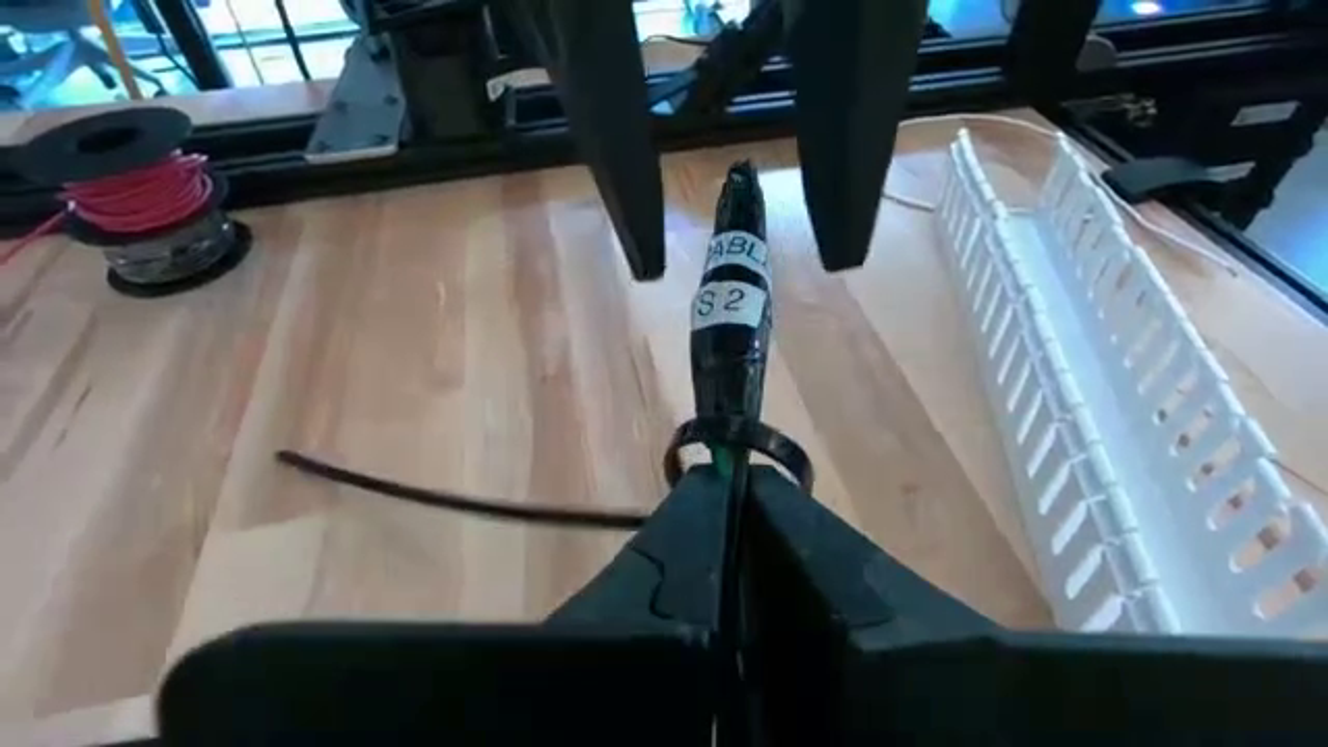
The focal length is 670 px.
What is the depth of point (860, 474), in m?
0.24
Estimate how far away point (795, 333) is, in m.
0.29
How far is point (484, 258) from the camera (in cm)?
33.4
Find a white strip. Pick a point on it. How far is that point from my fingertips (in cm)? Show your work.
Where the fingertips would meet: at (731, 496), depth ~ 11.0 cm
White strip: at (731, 299), depth ~ 12.0 cm
Ahead = object depth - fingertip depth = 12.0 - 11.0 = 1.0 cm
Right of the fingertips ~ 0.1 cm
Down from the fingertips ~ -3.3 cm
Total distance = sqrt(ahead**2 + right**2 + down**2) = sqrt(1.0**2 + 0.1**2 + (-3.3)**2) = 3.4 cm
